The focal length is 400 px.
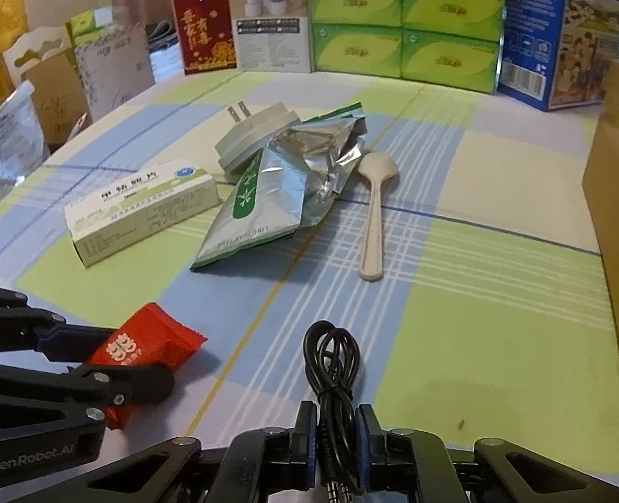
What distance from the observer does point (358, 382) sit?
0.19 metres

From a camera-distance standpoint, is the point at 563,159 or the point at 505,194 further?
the point at 563,159

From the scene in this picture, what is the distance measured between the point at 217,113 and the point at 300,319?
0.36 metres

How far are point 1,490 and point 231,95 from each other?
1.695ft

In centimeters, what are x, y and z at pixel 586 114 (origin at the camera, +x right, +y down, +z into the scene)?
(38.8, -21.4, 47.1)

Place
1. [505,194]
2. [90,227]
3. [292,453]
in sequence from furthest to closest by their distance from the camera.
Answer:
[505,194] > [90,227] > [292,453]

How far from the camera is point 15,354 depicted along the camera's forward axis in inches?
8.56

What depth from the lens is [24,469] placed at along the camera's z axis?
0.285 ft

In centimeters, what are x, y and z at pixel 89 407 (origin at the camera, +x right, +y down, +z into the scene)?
(-7.6, 5.0, 11.8)

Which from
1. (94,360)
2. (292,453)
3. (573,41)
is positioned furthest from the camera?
(573,41)

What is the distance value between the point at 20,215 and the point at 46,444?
374 mm

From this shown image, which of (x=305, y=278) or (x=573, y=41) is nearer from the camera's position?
(x=305, y=278)

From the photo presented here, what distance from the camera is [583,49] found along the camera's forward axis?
0.42 m

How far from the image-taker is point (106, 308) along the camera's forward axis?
0.24 meters

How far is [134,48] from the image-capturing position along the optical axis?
120.6cm

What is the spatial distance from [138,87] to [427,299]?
1380 mm

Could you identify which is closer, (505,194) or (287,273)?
(287,273)

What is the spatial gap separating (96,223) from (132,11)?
1.87 m

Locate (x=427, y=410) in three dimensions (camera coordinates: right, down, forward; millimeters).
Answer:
(55, 73, 175)

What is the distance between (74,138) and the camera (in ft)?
1.66

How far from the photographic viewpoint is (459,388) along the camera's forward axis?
18.3 centimetres

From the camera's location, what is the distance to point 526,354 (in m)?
0.19

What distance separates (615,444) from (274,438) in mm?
174
